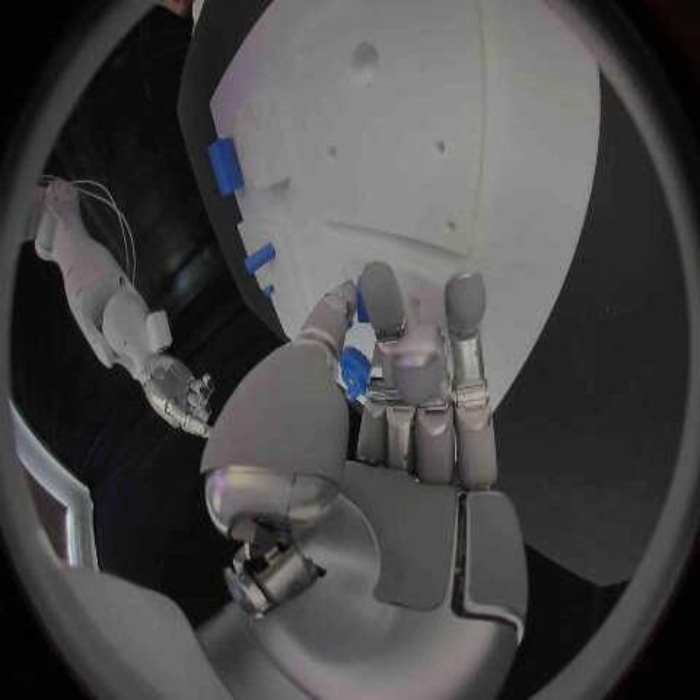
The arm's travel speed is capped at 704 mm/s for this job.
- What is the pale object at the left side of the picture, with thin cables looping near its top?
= It is another robot arm with a hand at its end.
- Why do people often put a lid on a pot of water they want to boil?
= The lid traps heat, so the water boils faster.
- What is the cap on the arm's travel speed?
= The arm's travel speed is capped at 704 mm/s.
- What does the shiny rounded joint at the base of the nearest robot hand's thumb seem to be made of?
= It seems to be made of polished metal.
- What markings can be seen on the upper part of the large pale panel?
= It has a few small round spots that look like holes or dents.
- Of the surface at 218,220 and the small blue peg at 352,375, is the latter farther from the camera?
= No
